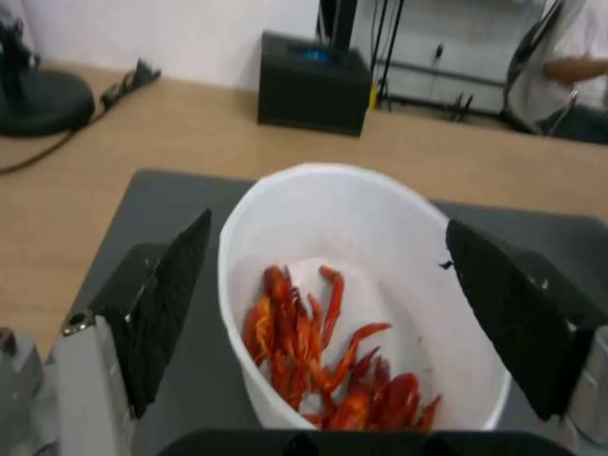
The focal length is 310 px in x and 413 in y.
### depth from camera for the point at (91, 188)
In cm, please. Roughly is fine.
41 cm

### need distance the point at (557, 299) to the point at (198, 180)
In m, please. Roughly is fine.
0.44 m

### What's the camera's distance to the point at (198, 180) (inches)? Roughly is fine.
18 in

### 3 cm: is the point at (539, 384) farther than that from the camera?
yes

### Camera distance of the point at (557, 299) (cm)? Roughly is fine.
8 cm

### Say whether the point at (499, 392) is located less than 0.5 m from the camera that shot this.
yes

